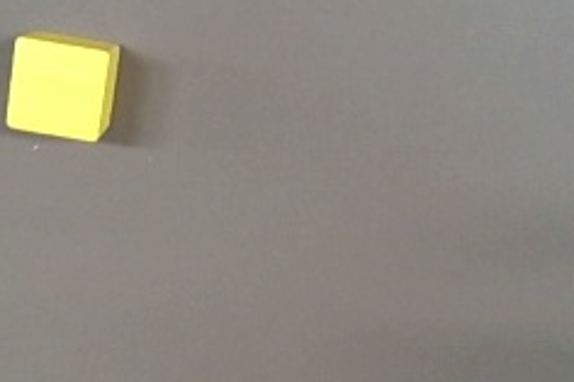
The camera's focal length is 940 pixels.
Input: For the yellow block, is its width over 4 cm? (yes/no)
Output: yes
Input: What's the camera's distance to the yellow block? Use a full sentence.
Output: The yellow block appears at a camera distance of 49.4 cm.
